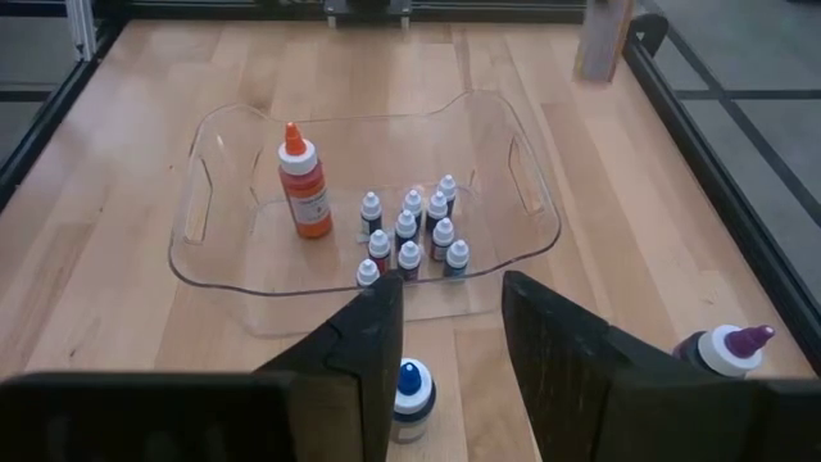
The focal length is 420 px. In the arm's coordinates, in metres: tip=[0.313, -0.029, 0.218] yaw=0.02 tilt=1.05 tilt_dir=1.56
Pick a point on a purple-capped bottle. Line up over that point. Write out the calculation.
Purple-capped bottle: pixel (722, 349)
Where the gripper would land: below the picture
Error right in the picture ≈ 0.186 m
Error up in the picture ≈ 0.050 m
Picture right, in the arm's axes = (cos(yaw), sin(yaw)) = (cos(0.02), sin(0.02)) = (1.000, 0.020)
Picture up, in the arm's axes = (-sin(yaw), cos(yaw)) = (-0.020, 1.000)
Move = error right · picture right + error up · picture up = 0.186 · (1.000, 0.020) + 0.050 · (-0.020, 1.000) = (0.185, 0.054) m
Target = tip + move = (0.313, -0.029) + (0.185, 0.054) = (0.498, 0.025) m
Length of the move = √(0.185² + 0.054²) = 0.193 m
Lined up before moving (within 0.02 m)? 0.193 ≥ 0.02, so no
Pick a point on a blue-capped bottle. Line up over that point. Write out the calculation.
Blue-capped bottle: pixel (409, 401)
Where the gripper would land: below the picture
Error right in the picture ≈ -0.006 m
Error up in the picture ≈ 0.020 m
Picture right, in the arm's axes = (cos(yaw), sin(yaw)) = (cos(0.02), sin(0.02)) = (1.000, 0.020)
Picture up, in the arm's axes = (-sin(yaw), cos(yaw)) = (-0.020, 1.000)
Move = error right · picture right + error up · picture up = -0.006 · (1.000, 0.020) + 0.020 · (-0.020, 1.000) = (-0.006, 0.020) m
Target = tip + move = (0.313, -0.029) + (-0.006, 0.020) = (0.307, -0.009) m
Length of the move = √((-0.006)² + 0.020²) = 0.021 m
Lined up before moving (within 0.02 m)? 0.021 ≥ 0.02, so no
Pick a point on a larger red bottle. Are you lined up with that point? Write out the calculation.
Larger red bottle: pixel (304, 186)
Where the gripper would land: below the picture
Error right in the picture ≈ -0.090 m
Error up in the picture ≈ 0.185 m
Picture right, in the arm's axes = (cos(yaw), sin(yaw)) = (cos(0.02), sin(0.02)) = (1.000, 0.020)
Picture up, in the arm's axes = (-sin(yaw), cos(yaw)) = (-0.020, 1.000)
Move = error right · picture right + error up · picture up = -0.090 · (1.000, 0.020) + 0.185 · (-0.020, 1.000) = (-0.094, 0.183) m
Target = tip + move = (0.313, -0.029) + (-0.094, 0.183) = (0.219, 0.154) m
Length of the move = √((-0.094)² + 0.183²) = 0.206 m
Lined up (within 0.02 m)? 0.206 ≥ 0.02, so no
